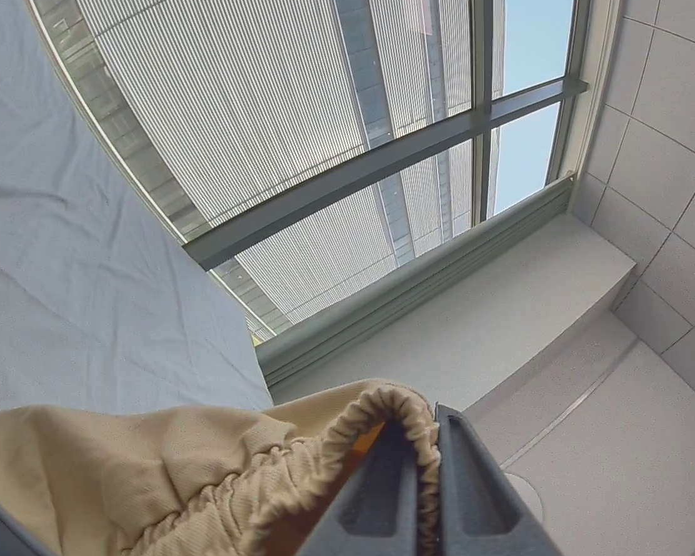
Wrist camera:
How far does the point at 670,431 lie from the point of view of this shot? Depth: 5.9 feet.
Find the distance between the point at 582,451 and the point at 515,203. Approximately 7.0 feet.
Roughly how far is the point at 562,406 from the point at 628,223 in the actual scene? roughly 5.4 feet
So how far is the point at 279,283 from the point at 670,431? Approximately 11.0 feet.
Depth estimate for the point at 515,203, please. Close to 7.5 feet.
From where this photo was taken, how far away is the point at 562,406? Close to 7.5 feet.
